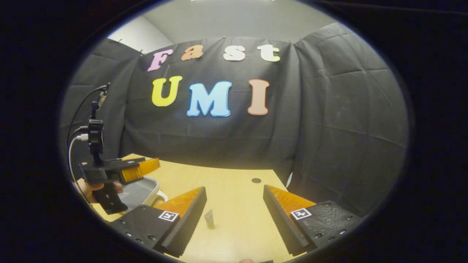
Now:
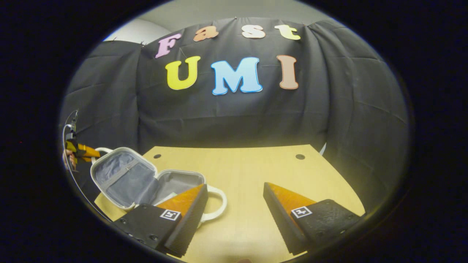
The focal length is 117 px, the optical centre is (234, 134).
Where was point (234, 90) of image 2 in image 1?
[205, 113]
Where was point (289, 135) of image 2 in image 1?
[254, 159]
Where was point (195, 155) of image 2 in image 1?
[161, 167]
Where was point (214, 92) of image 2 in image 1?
[188, 113]
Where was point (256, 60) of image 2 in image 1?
[229, 84]
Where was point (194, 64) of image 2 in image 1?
[176, 83]
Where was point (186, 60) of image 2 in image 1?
[170, 79]
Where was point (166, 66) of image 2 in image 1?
[154, 82]
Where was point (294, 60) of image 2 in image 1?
[267, 84]
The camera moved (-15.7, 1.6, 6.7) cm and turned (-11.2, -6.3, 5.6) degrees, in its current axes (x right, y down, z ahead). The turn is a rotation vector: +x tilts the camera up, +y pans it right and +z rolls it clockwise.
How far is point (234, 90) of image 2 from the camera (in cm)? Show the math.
Same point in image 1: (205, 113)
Lens distortion: too large to triangulate
Depth by eye ≈ 78.1 cm
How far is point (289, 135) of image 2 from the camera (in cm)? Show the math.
Same point in image 1: (254, 159)
Lens distortion: too large to triangulate
Depth by eye ≈ 84.1 cm
